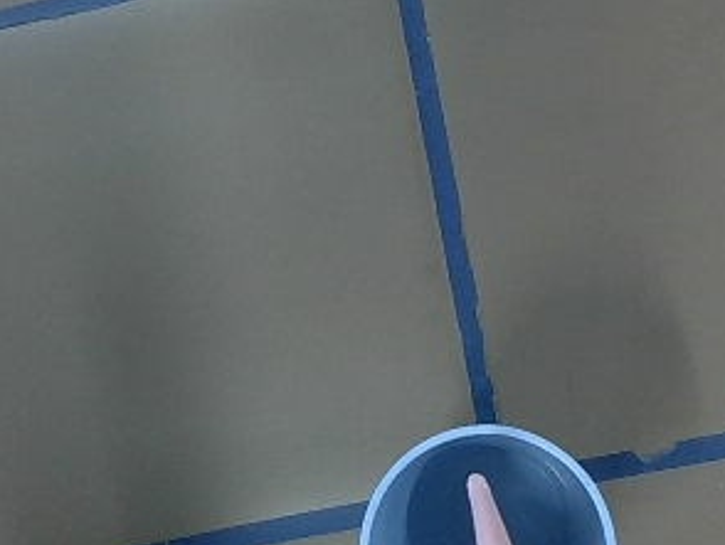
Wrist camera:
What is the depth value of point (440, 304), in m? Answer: 0.467 meters or so.
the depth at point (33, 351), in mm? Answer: 498 millimeters or so.
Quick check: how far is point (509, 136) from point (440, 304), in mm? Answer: ~75 millimeters
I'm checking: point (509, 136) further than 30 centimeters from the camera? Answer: yes
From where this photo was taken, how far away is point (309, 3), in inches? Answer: The depth is 19.1 inches.
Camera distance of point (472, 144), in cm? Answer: It's roughly 46.9 centimeters from the lens.
